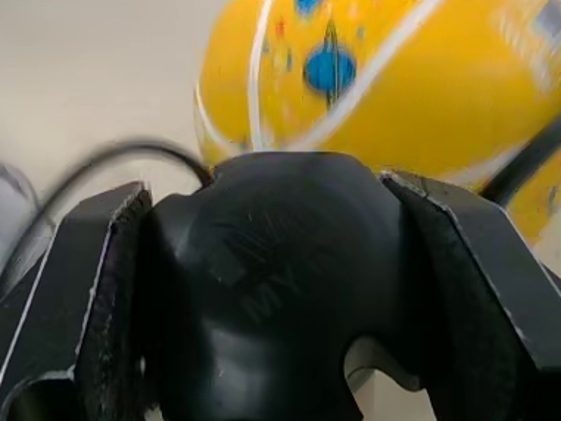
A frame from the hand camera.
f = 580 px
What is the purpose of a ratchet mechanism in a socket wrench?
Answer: It allows the handle to swing back freely while turning the fastener in only one direction.
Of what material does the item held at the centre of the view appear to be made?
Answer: It appears to be made of hard plastic.
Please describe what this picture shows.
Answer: A smooth, glossy black object with faint raised lettering is held between two dark gripper jaws, in front of a rounded yellow object with white stripes and blue markings on a pale surface.
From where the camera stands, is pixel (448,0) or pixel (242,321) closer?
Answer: pixel (242,321)
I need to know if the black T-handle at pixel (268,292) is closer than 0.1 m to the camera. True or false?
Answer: true
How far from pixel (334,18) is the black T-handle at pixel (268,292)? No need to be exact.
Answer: 0.16 m
